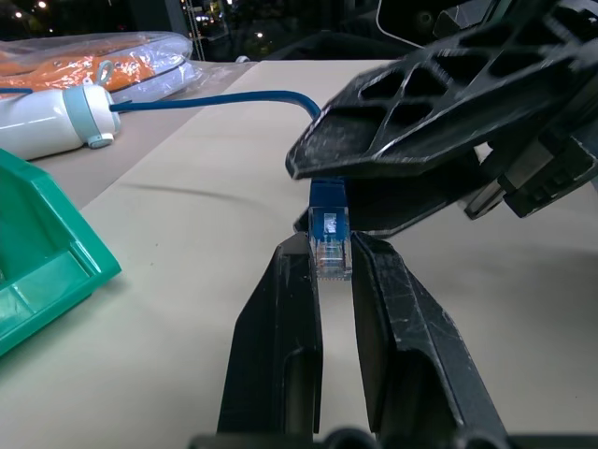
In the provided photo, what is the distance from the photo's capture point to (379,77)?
90 mm

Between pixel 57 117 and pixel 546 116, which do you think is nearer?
pixel 546 116

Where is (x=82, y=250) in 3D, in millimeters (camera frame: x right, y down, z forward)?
(-112, 13, 188)

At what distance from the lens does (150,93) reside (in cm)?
44.7

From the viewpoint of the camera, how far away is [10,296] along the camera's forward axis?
16.4 cm

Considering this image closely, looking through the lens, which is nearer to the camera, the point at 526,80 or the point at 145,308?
the point at 526,80

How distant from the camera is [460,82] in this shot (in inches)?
3.40

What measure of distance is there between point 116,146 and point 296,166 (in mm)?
331

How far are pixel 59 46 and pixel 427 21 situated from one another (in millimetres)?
476

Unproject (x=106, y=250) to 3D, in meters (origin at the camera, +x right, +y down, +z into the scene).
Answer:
(-0.103, 0.013, 0.196)

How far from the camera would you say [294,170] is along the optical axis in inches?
3.42

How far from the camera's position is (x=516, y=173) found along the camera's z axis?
0.110 meters

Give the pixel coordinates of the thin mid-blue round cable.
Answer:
(330, 242)

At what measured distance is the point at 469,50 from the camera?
89mm

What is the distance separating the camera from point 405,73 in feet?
0.290

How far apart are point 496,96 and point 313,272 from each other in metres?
0.058

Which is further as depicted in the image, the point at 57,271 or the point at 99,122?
the point at 99,122

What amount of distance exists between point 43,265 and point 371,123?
6.78 inches
